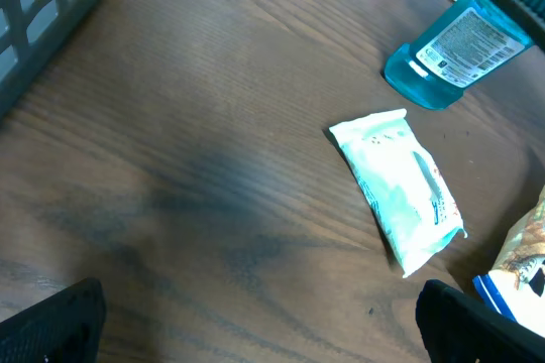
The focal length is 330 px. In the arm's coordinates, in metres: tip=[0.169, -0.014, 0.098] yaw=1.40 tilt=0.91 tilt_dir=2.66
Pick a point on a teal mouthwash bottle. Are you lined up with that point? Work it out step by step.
Teal mouthwash bottle: at (472, 39)
Spot straight below the gripper: (189, 307)
Gap right in the image ≈ 0.191 m
Gap up in the image ≈ 0.199 m
Image right, in the arm's axes = (cos(yaw), sin(yaw)) = (cos(1.40), sin(1.40)) = (0.170, 0.985)
Image up, in the arm's axes = (-sin(yaw), cos(yaw)) = (-0.985, 0.170)
Move = gap right * image right + gap up * image up = 0.191 * (0.170, 0.985) + 0.199 * (-0.985, 0.170) = (-0.164, 0.222) m
New position = tip + move = (0.169, -0.014) + (-0.164, 0.222) = (0.005, 0.208) m
Distance to move = sqrt((-0.164)^2 + 0.222^2) = 0.276 m
Lined up (within 0.02 m)? 0.276 >= 0.02, so no
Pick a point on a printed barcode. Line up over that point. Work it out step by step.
Printed barcode: at (504, 53)
Spot straight below the gripper: (189, 307)
Gap right in the image ≈ 0.214 m
Gap up in the image ≈ 0.188 m
Image right, in the arm's axes = (cos(yaw), sin(yaw)) = (cos(1.40), sin(1.40)) = (0.170, 0.985)
Image up, in the arm's axes = (-sin(yaw), cos(yaw)) = (-0.985, 0.170)
Move = gap right * image right + gap up * image up = 0.214 * (0.170, 0.985) + 0.188 * (-0.985, 0.170) = (-0.149, 0.243) m
New position = tip + move = (0.169, -0.014) + (-0.149, 0.243) = (0.020, 0.229) m
Distance to move = sqrt((-0.149)^2 + 0.243^2) = 0.285 m
Lined up already (within 0.02 m)? 0.285 >= 0.02, so no
